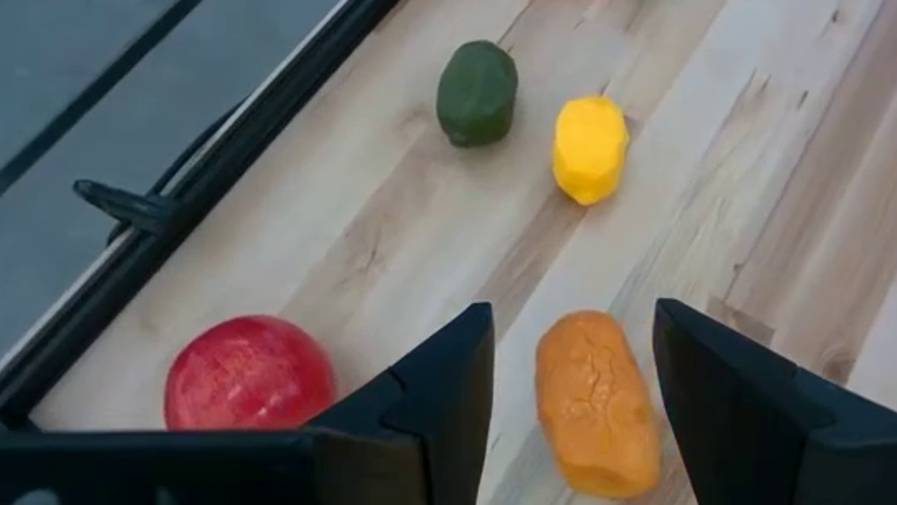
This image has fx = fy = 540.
**If I'm facing the camera, should I look to my right or left of the black frame rail @ (x=71, y=328) to find the orange oblong fruit @ (x=593, y=399)?**
left

**From the camera's spot, on which side of the orange oblong fruit @ (x=593, y=399) should I tell someone to look for the red apple @ (x=250, y=375), right or left?**
left

**To bring the black frame rail @ (x=71, y=328) into the middle of the view after focusing on the red apple @ (x=250, y=375), should I tell the operator to pan right or left?**
left

